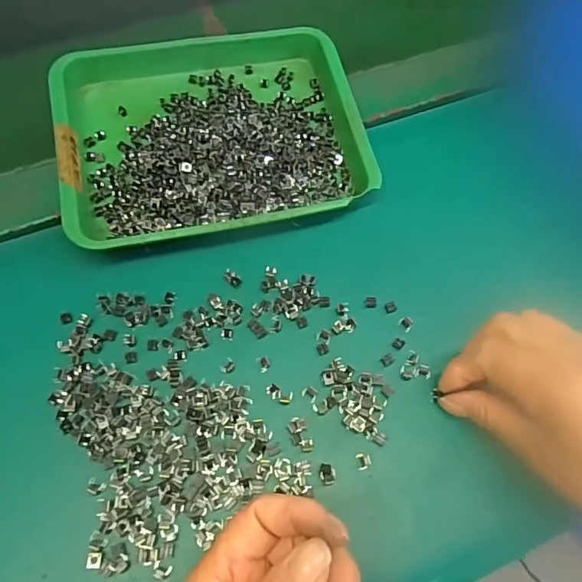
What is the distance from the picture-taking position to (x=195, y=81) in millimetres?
377

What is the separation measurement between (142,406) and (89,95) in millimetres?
239

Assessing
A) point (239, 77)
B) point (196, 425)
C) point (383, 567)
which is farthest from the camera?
point (239, 77)

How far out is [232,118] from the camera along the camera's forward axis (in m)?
0.359

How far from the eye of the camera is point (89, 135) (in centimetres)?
35.3

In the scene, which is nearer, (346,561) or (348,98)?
(346,561)

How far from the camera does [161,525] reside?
24.7 centimetres

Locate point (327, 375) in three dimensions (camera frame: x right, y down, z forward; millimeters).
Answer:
(22, 51, 286)

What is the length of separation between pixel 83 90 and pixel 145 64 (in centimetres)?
5.0

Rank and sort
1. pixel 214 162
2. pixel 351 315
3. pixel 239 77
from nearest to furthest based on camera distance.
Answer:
pixel 351 315, pixel 214 162, pixel 239 77

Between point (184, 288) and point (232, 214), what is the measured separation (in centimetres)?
5.9

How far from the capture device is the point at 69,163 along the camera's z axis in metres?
0.321

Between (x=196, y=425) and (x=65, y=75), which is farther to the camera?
(x=65, y=75)

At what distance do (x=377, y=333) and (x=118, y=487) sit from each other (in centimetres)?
17.4

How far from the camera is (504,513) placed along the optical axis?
9.79 inches

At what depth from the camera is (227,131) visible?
1.155 feet

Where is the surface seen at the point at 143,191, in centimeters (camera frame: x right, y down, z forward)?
(-10.3, -6.9, 33.3)

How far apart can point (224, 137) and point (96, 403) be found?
20.3 centimetres

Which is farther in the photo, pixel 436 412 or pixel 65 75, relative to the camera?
pixel 65 75

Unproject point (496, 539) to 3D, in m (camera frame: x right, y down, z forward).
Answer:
(0.106, 0.128, 0.245)

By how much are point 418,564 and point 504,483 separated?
0.203 ft

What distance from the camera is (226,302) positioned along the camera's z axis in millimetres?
308

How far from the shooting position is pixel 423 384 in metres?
0.288
